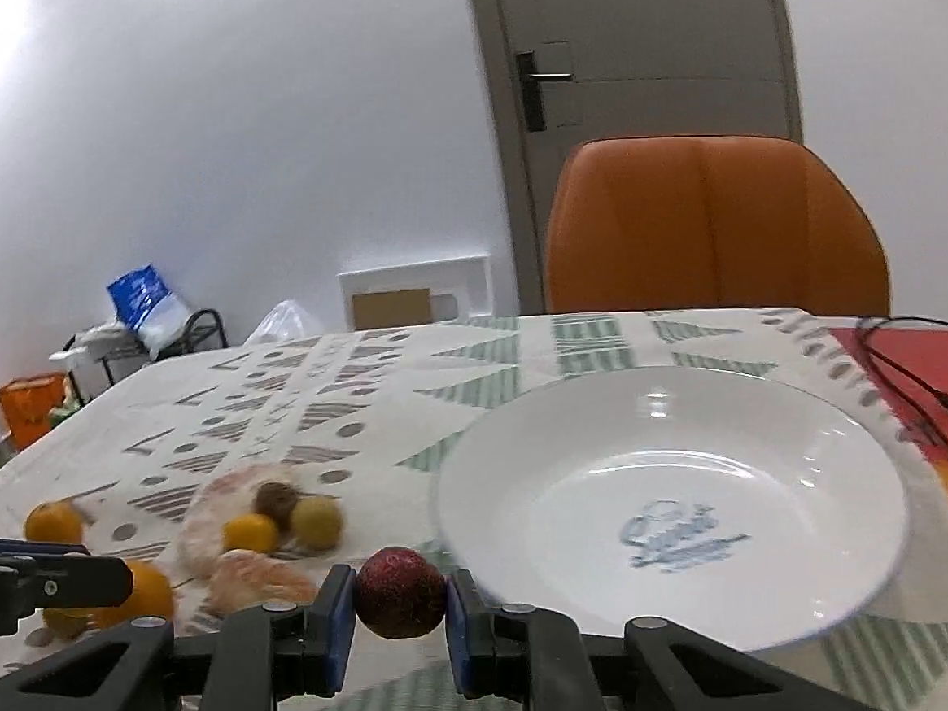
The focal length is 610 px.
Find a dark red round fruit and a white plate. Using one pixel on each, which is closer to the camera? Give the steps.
Dark red round fruit: at (402, 592), depth ~ 12.6 cm
White plate: at (673, 501), depth ~ 26.8 cm
Comparison: 12.6 < 26.8
Closer: dark red round fruit
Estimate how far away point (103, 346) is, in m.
1.982
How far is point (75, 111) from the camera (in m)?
1.745
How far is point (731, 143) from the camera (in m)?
0.688
